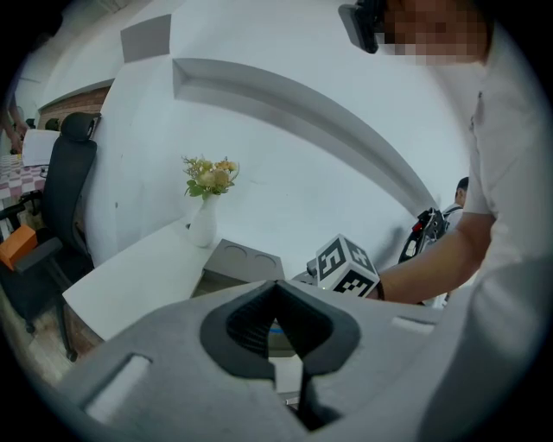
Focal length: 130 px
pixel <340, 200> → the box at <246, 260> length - 58.3 cm.
